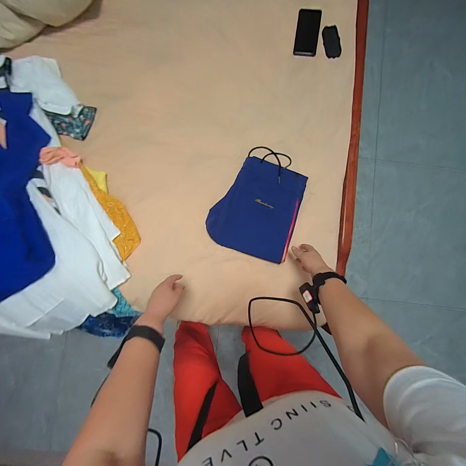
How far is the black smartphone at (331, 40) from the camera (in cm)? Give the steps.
Edges: (328, 26), (334, 59)
Real size parallel to the image plane ≈ 11.5 cm
Apparent size = √((334 - 328)² + (59 - 26)²) = 34 px
Focal length ≈ 230 px
Distance from the camera = focal length · real size / apparent size = 230 · 11.5 / 34 = 77.8 cm
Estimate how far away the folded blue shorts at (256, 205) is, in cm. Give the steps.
Edges: (273, 150), (239, 252)
Real size parallel to the image plane ≈ 34.6 cm
Apparent size = √((273 - 239)² + (252 - 150)²) = 108 px
Distance from the camera = focal length · real size / apparent size = 230 · 34.6 / 108 = 73.7 cm
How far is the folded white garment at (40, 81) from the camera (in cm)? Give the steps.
Edges: (10, 89), (72, 90)
Real size parallel to the image plane ≈ 20.7 cm
Apparent size = √((72 - 10)² + (90 - 89)²) = 62 px
Distance from the camera = focal length · real size / apparent size = 230 · 20.7 / 62 = 76.8 cm
